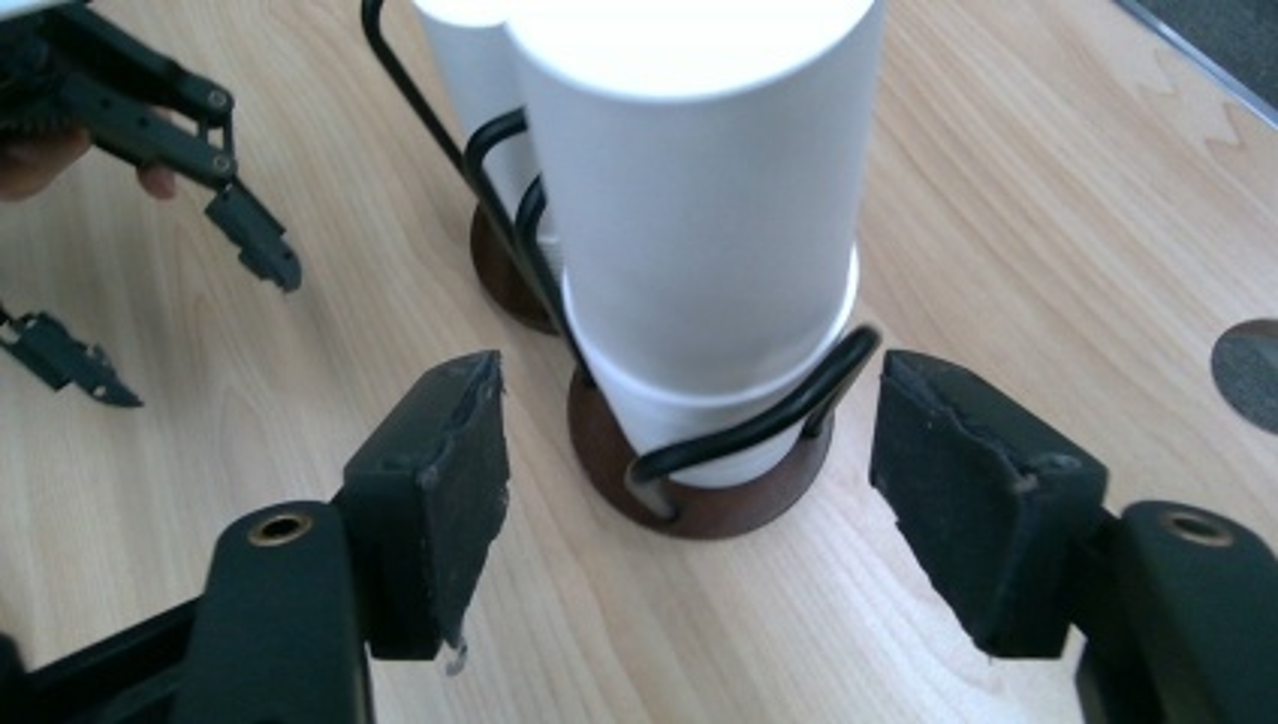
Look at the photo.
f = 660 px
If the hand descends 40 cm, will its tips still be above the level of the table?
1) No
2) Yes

1

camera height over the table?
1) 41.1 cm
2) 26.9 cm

2

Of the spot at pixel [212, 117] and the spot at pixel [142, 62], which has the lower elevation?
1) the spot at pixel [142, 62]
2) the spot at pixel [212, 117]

2

